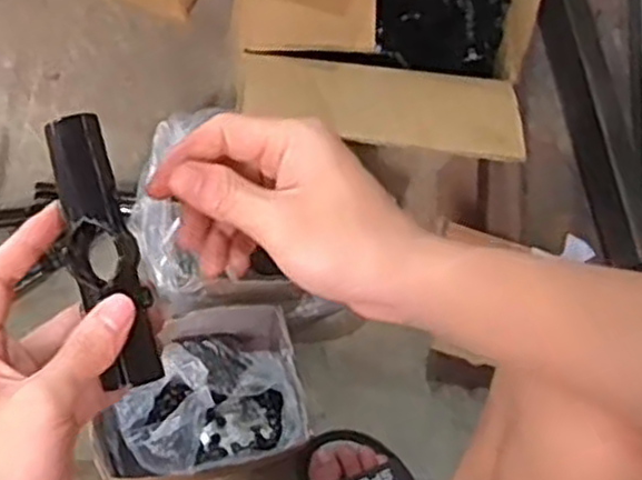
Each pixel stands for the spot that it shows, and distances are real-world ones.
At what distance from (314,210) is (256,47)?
516 mm

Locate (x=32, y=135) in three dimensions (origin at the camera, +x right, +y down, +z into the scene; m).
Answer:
(-0.337, -0.123, 0.946)

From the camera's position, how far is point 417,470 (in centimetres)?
84.2

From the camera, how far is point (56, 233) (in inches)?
15.24

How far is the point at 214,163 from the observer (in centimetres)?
39.9

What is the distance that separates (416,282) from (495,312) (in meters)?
0.039

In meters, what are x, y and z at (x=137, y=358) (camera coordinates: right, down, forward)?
(-0.087, 0.056, 0.382)

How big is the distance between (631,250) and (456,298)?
0.592 meters

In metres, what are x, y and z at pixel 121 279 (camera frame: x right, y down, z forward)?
(-0.094, 0.018, 0.381)

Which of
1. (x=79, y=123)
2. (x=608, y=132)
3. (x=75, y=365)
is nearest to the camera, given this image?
(x=75, y=365)

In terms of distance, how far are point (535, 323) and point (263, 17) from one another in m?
0.572

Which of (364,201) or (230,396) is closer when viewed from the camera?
(364,201)

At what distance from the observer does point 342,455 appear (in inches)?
32.23

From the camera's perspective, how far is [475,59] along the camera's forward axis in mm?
897

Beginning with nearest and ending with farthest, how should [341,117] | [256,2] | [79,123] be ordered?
[79,123], [341,117], [256,2]

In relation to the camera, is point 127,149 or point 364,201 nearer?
point 364,201

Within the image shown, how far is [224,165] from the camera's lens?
0.409 m

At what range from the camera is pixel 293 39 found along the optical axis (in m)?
0.863

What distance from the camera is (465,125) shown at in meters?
0.795

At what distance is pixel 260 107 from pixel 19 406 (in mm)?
480

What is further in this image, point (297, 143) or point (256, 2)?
point (256, 2)

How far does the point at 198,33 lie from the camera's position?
1.018 meters

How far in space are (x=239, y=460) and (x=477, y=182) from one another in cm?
42.3
